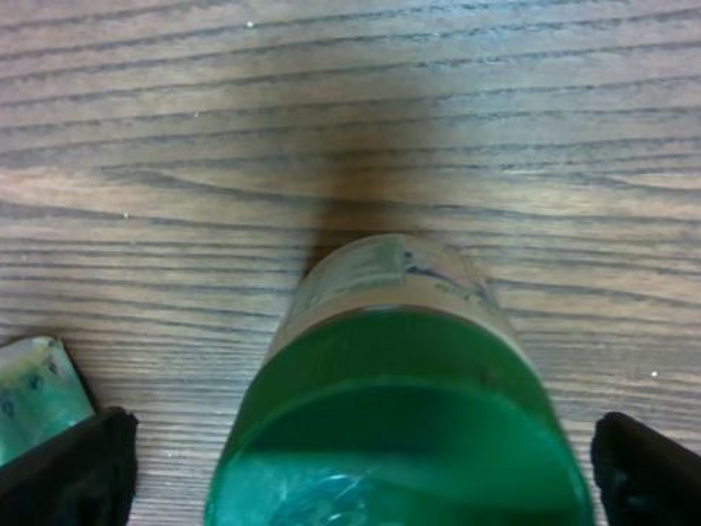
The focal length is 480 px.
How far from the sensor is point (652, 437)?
77 mm

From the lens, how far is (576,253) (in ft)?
0.479

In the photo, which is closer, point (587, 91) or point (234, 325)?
point (587, 91)

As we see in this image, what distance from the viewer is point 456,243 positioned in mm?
148

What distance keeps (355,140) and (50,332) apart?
12.4cm

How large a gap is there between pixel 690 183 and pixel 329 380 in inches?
5.18

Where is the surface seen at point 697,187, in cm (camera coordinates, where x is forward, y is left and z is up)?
(13.7, -10.5, 2.3)

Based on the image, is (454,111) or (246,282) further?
(246,282)

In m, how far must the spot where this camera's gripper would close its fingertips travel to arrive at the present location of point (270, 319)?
0.075

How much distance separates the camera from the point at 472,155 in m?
0.139

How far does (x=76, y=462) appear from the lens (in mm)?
79

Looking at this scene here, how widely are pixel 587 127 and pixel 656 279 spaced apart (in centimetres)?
5.5

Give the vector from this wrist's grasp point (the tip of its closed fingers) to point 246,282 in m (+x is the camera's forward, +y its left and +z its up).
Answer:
(0.062, 0.039, 0.028)

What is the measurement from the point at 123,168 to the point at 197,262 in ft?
0.118

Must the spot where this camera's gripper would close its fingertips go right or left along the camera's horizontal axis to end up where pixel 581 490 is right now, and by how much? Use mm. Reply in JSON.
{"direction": "right", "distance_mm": 30}

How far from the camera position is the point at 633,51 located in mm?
127

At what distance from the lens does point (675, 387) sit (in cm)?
15.8

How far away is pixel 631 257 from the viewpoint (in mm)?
145

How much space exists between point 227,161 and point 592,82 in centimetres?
10.9

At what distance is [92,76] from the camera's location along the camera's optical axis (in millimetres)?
141

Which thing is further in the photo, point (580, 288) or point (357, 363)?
point (580, 288)

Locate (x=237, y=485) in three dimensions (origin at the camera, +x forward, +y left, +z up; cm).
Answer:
(7.3, 1.7, -3.4)

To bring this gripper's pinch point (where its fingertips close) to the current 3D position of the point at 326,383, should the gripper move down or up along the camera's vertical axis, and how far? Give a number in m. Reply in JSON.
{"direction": "up", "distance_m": 0.017}

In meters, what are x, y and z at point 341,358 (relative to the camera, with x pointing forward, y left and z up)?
(0.074, 0.001, -0.015)

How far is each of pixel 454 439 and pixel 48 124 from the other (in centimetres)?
14.8
